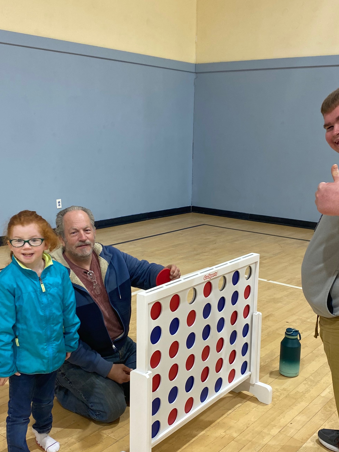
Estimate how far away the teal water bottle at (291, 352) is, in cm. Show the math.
Opposite edges: (292, 327), (288, 376)
True span ≈ 26.7 cm
Apparent span = √((292 - 288)² + (376 - 327)²) = 49 px
Focal length ≈ 500 px
Distance from the camera = focal length · true span / apparent span = 500 · 26.7 / 49 = 272.4 cm
